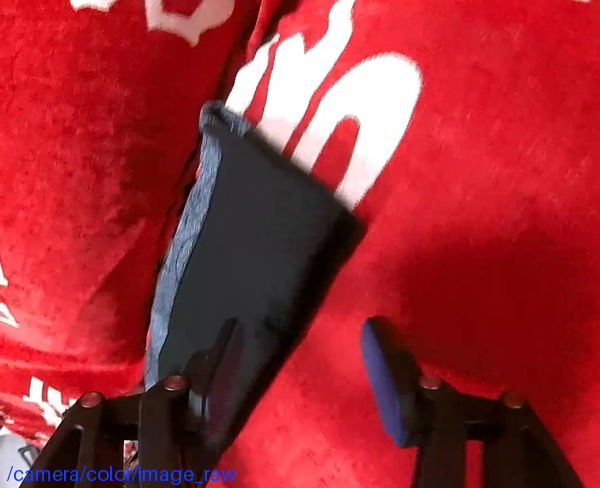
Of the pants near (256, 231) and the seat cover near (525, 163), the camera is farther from the pants.
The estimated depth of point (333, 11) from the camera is 5.5 in.
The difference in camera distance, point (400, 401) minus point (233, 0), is -3.5 in.
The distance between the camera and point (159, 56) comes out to 6.4 in.
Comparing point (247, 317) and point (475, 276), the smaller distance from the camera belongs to point (475, 276).
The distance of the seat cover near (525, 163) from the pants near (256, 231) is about 5.4 in.
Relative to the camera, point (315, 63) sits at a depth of 6.0 in.
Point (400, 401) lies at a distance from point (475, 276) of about 2.0 in.
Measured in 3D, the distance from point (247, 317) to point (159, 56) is 7.5 in.
